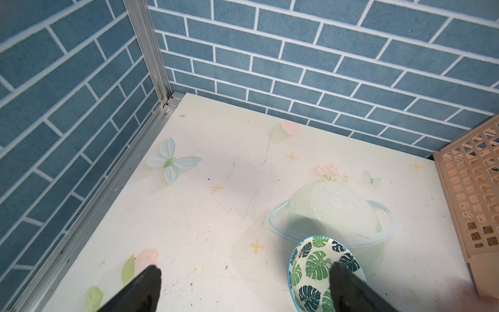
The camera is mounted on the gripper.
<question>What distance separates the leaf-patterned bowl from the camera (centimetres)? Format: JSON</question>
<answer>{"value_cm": 29.8}</answer>
